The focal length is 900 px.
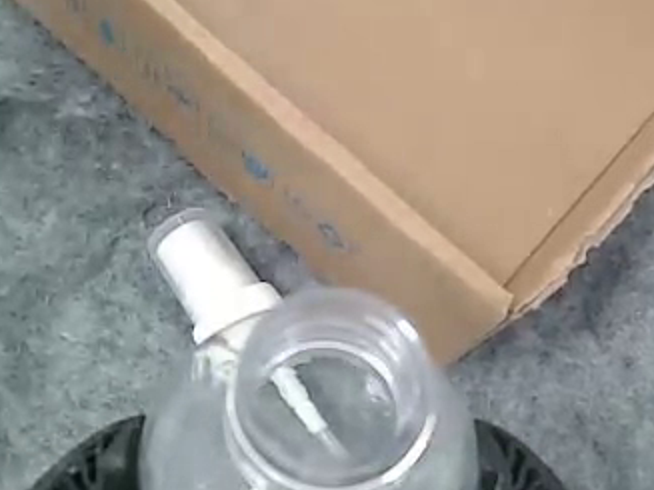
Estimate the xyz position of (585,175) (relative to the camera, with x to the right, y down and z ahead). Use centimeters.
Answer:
(6.9, -1.8, 24.2)

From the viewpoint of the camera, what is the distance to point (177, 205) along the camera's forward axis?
0.739ft

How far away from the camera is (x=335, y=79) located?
242mm

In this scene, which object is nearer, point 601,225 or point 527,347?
point 601,225

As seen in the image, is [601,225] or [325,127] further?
[325,127]

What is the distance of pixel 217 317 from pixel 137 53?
0.060m

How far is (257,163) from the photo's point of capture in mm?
191

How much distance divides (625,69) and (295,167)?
0.122m

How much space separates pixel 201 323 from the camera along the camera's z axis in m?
0.206

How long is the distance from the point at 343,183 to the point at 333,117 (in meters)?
0.069

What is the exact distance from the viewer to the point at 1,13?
0.238 metres

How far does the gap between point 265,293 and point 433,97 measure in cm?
7.6

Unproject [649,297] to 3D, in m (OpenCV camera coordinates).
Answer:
(0.083, 0.014, 0.234)

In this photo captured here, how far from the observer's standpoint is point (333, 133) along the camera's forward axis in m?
0.236

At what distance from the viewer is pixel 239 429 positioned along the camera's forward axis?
0.366ft

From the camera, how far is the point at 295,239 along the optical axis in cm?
20.9

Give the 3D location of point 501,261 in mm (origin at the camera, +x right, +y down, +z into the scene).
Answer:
(44, 4, 229)

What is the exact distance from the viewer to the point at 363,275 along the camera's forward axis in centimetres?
19.5

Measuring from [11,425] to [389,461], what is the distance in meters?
0.118

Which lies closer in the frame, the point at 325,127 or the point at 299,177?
the point at 299,177
